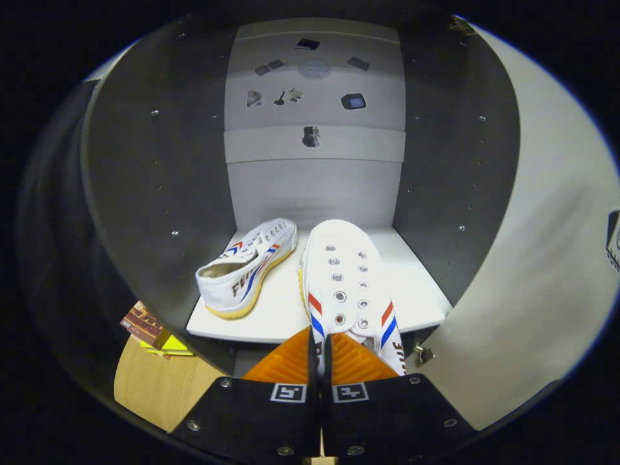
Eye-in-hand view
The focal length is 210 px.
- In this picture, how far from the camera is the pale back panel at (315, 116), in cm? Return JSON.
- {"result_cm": 33.1}
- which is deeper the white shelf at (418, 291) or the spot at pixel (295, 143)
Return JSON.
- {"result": "spot at pixel (295, 143)"}
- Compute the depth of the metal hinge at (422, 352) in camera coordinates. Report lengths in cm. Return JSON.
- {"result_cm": 24.2}
